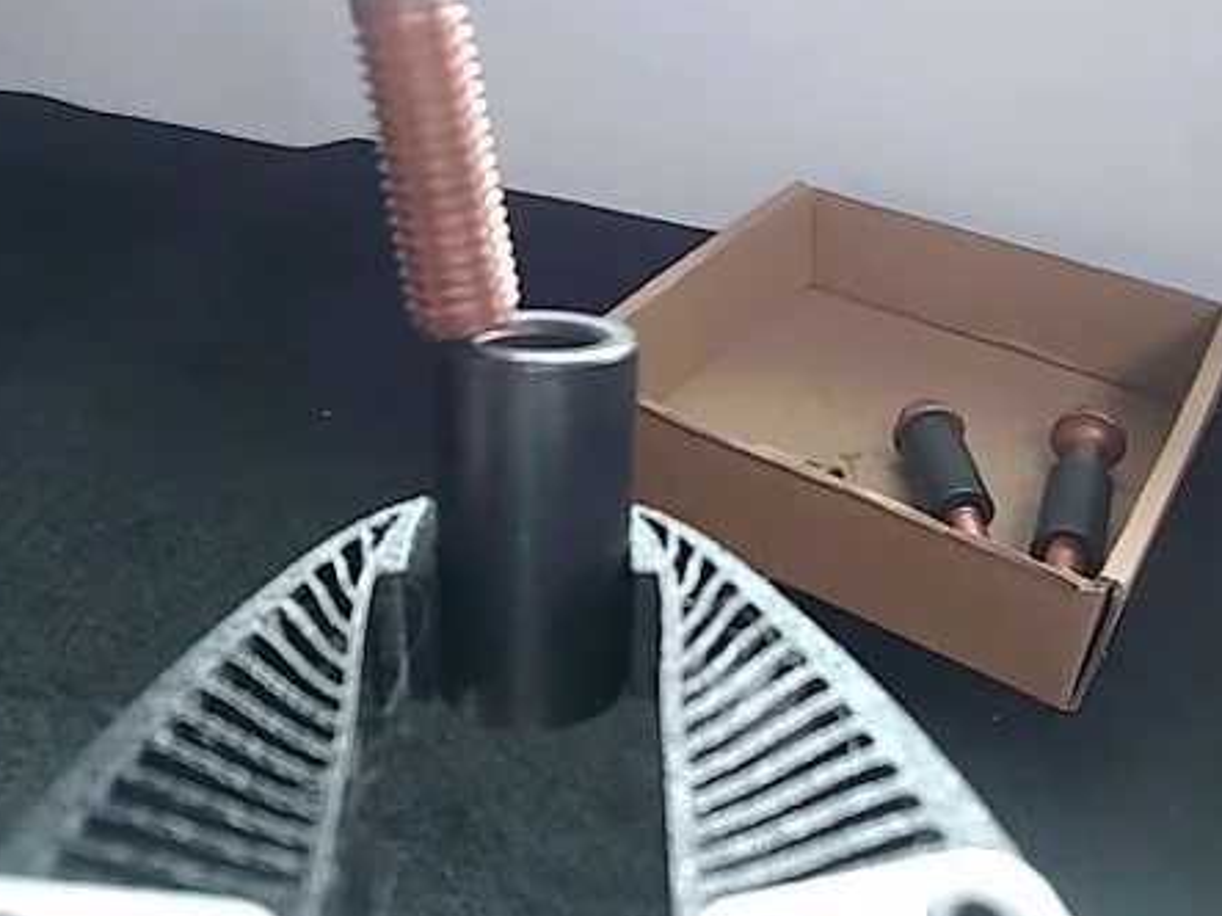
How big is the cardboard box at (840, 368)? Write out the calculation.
True span: about 16.0 cm
Endpoints: (652, 283), (1162, 514)
Span in the image = sqrt((1162 - 652)^2 + (514 - 283)^2) = 560 px
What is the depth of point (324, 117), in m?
0.555
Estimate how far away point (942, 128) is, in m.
0.454
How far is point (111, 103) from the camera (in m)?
0.600
